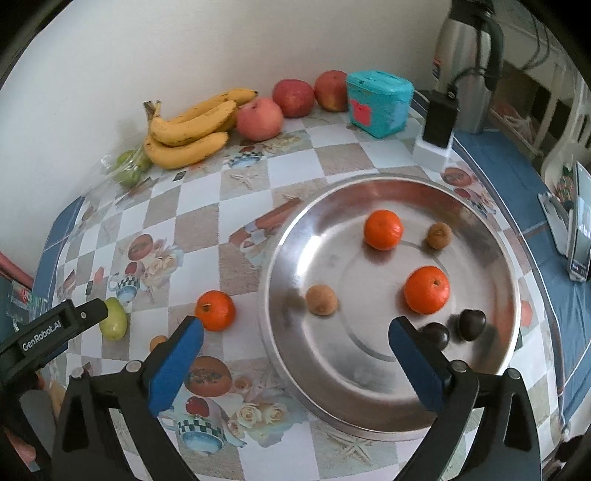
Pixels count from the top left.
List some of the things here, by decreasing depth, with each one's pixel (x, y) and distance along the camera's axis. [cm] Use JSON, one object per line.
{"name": "yellow banana", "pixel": [231, 122], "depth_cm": 32.0}
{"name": "yellow banana", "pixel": [164, 157], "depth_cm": 31.0}
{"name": "red apple", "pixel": [295, 98], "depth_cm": 30.4}
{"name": "yellow banana", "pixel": [241, 96], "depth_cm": 30.3}
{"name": "red apple", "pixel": [330, 87], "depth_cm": 29.6}
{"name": "yellow banana", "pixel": [168, 134], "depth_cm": 28.8}
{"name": "red apple", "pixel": [261, 119], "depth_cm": 28.1}
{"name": "teal plastic box", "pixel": [379, 101], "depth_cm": 23.1}
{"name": "brown longan fruit", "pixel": [439, 235], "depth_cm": 18.4}
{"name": "brown longan fruit", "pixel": [158, 339], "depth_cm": 18.1}
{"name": "black power adapter", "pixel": [443, 110], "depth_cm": 17.7}
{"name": "brown longan fruit", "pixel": [321, 300], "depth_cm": 17.6}
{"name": "round metal tray", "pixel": [342, 366], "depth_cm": 16.4}
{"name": "black round fruit", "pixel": [437, 333], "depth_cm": 14.3}
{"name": "black round fruit", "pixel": [471, 323], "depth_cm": 13.9}

